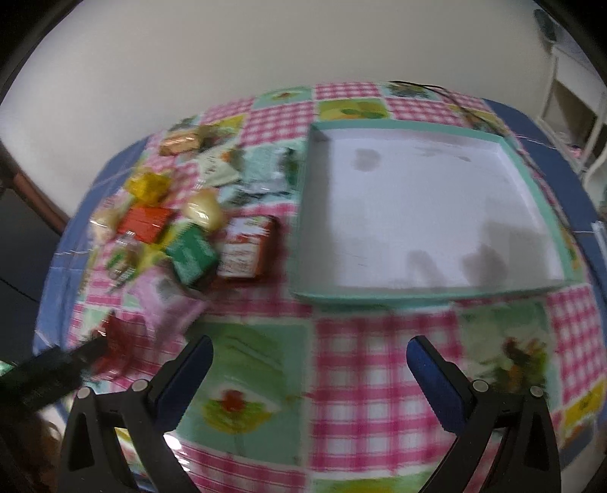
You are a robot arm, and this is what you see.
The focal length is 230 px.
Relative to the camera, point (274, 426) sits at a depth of 5.7 inches.
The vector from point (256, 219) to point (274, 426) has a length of 7.0 inches.
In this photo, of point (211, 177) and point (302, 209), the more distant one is point (211, 177).
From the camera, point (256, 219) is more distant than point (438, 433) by 3.6 inches.
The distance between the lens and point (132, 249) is 10.0 inches.
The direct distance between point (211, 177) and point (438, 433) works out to 14.0 inches.
